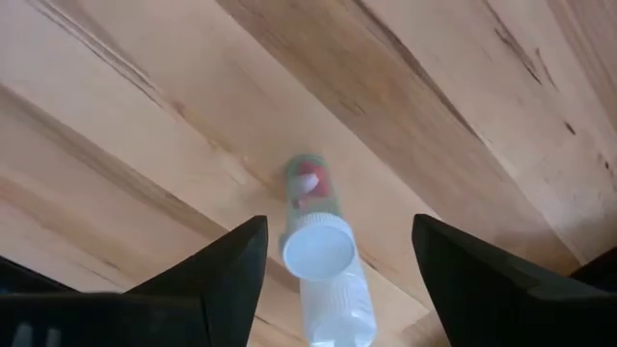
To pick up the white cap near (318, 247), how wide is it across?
2.5 cm
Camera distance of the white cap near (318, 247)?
10.6 cm
